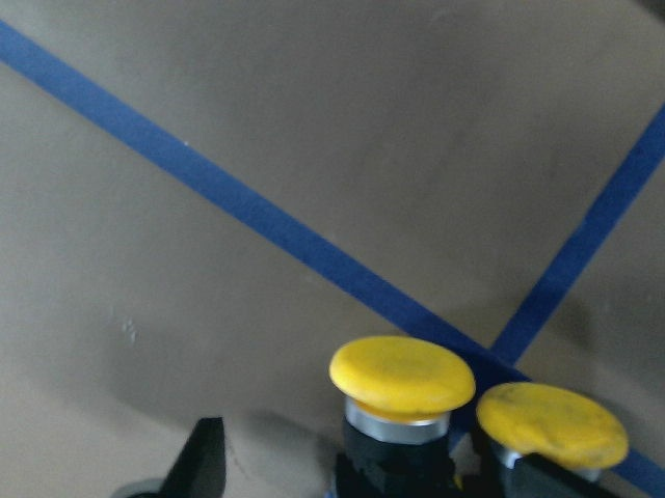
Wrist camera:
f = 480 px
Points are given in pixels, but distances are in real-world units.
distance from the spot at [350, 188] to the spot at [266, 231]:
29 millimeters
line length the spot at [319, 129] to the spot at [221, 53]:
36 millimeters
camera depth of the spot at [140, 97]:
142 millimeters
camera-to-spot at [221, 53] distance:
141 millimeters
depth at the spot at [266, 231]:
147 millimeters
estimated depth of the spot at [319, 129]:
144 millimeters
